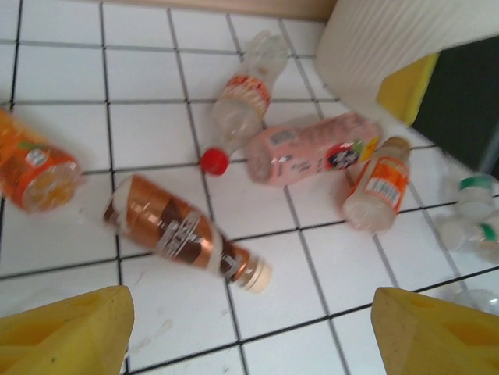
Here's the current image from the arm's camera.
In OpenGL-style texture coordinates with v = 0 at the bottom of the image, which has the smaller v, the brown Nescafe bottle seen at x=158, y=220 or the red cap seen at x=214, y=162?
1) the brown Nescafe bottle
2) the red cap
1
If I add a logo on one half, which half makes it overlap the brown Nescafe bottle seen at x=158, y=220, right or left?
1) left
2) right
1
